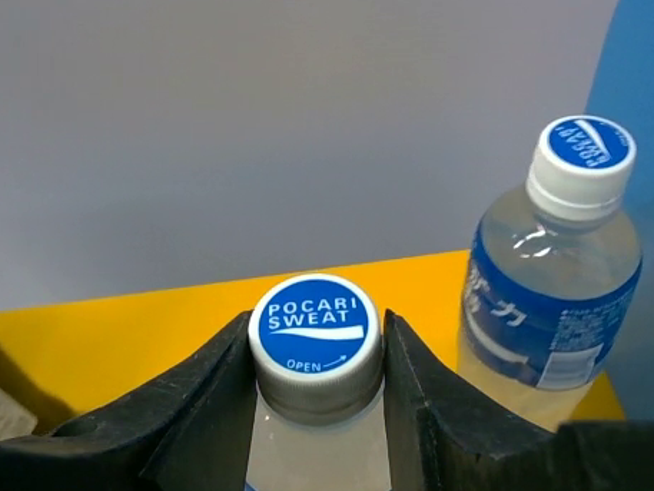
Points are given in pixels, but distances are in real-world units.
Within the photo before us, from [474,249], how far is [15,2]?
32.8 cm

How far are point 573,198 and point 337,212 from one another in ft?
1.09

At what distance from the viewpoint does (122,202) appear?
0.49m

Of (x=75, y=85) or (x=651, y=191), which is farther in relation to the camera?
(x=75, y=85)

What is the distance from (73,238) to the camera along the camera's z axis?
525mm

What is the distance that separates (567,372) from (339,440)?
134 mm

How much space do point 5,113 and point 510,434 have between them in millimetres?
455

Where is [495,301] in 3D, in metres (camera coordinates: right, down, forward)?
(0.066, 0.022, 0.218)

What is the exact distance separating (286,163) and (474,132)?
15.2cm

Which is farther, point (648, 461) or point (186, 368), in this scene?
point (186, 368)

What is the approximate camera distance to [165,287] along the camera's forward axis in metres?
0.58

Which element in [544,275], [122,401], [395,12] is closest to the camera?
[122,401]

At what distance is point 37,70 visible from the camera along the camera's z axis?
0.40m

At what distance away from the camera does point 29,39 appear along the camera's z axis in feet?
1.24

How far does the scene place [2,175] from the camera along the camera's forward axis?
0.47m

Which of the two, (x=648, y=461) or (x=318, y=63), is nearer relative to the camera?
(x=648, y=461)

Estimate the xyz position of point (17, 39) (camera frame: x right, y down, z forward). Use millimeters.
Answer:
(-205, -137, 378)

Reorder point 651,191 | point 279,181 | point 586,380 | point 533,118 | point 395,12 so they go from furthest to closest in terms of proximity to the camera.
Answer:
point 279,181, point 533,118, point 395,12, point 651,191, point 586,380

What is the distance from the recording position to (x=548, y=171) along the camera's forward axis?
0.591 ft

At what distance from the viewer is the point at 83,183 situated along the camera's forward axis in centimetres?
47.6

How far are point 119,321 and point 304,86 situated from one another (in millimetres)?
214

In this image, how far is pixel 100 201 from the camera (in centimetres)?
49.1

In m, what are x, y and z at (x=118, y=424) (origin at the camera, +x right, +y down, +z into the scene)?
(-0.028, 0.024, 0.075)
